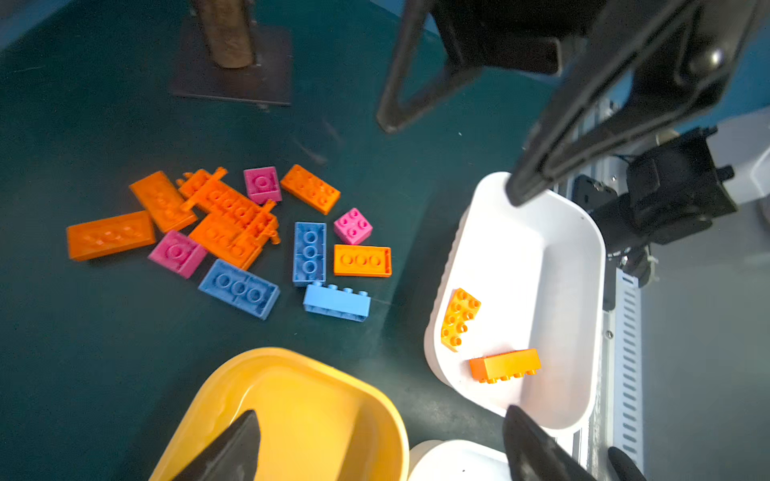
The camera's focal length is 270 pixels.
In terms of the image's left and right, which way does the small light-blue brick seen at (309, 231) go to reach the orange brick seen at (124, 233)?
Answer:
left
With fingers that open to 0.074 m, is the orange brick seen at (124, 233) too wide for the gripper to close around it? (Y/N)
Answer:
N
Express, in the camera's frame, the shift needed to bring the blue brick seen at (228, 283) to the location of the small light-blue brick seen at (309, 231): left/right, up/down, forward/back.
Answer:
0.074 m right / 0.050 m up / 0.021 m forward
